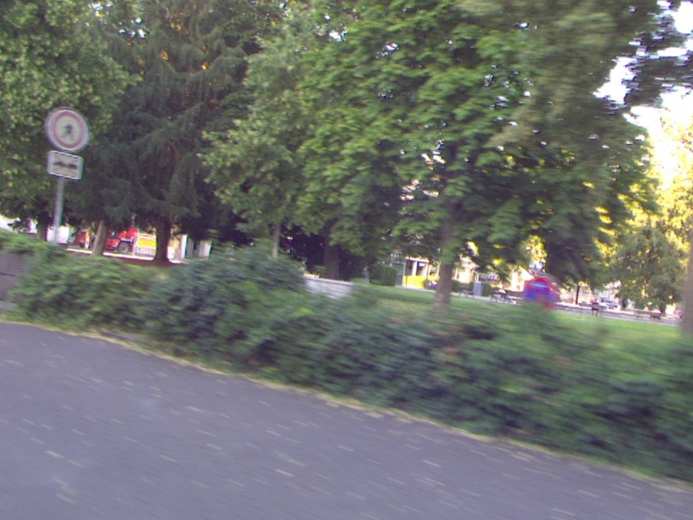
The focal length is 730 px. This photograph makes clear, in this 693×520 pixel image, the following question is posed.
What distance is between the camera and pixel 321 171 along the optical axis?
2089 cm

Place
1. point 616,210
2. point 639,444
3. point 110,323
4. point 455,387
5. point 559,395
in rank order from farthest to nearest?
point 616,210
point 110,323
point 455,387
point 559,395
point 639,444

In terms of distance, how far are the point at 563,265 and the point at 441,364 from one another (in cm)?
1149

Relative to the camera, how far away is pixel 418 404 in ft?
23.6

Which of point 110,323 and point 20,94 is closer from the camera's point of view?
point 110,323

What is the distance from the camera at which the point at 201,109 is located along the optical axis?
110 ft

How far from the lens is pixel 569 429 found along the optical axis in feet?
20.0

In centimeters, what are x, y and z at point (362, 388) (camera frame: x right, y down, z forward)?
(18, 130, 758)

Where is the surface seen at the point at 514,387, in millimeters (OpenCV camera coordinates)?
(1513, 1107, 6376)

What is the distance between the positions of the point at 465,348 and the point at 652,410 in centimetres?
180

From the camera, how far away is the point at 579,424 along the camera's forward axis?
6.07 m

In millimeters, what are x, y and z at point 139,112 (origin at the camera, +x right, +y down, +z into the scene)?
(-8360, -5785, 31205)

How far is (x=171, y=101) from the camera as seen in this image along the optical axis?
37219 mm

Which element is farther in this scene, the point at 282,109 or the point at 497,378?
the point at 282,109

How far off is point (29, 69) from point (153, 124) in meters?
8.99

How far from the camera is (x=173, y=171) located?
107 ft

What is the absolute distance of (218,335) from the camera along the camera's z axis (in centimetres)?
900

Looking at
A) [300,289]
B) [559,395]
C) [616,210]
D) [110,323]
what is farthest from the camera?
[616,210]

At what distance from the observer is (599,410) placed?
5956 millimetres

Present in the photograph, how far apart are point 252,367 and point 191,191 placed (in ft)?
75.5

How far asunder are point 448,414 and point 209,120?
93.2ft

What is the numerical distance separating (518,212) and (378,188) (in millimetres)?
4637

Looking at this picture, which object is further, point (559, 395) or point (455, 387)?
point (455, 387)
